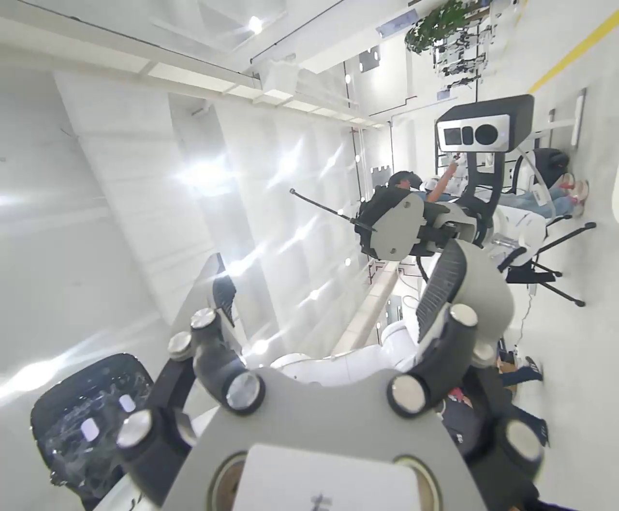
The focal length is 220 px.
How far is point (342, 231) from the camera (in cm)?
646.1
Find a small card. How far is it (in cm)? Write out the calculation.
Position in the image: (280, 478)
Edge pixels: (242, 477), (416, 477)
Apparent size = 416 - 242 = 174 px
Physical size ~ 3.4 cm
Distance = focal length * physical size / apparent size = 220 * 3.4 / 174 = 4.3 cm
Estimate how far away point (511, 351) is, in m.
3.431
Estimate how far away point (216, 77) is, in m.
3.833
